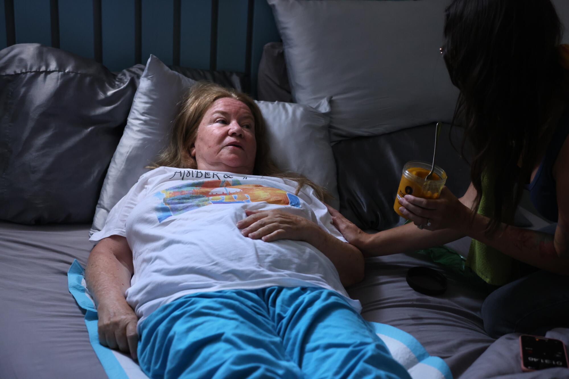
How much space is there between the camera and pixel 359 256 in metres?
1.44

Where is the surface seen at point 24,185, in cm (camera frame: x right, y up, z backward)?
(-86, 1, -153)

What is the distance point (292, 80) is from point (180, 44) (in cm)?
53

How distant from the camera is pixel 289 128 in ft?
5.99

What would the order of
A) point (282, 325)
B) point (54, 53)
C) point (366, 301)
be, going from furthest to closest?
1. point (54, 53)
2. point (366, 301)
3. point (282, 325)

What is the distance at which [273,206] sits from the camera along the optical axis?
1354 millimetres

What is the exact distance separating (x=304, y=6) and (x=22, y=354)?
5.66 feet

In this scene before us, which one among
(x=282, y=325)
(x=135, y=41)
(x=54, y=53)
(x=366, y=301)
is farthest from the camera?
(x=135, y=41)

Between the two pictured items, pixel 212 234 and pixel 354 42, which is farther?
pixel 354 42

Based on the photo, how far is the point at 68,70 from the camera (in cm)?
164

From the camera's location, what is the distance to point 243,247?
1143 mm

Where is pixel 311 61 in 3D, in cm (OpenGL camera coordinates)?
(12, 57, -203)

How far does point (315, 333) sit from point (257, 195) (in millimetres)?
519

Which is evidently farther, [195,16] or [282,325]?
[195,16]

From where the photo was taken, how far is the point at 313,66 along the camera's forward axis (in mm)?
2025

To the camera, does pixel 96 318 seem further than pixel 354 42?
No

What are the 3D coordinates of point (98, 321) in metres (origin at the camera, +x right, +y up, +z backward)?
(-0.45, -0.32, -1.12)

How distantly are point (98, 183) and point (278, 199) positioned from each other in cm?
69

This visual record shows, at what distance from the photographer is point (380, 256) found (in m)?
1.54

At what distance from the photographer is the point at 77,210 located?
161 cm

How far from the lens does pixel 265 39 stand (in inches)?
88.0

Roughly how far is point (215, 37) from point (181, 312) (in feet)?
4.94

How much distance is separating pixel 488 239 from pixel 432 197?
0.22 metres
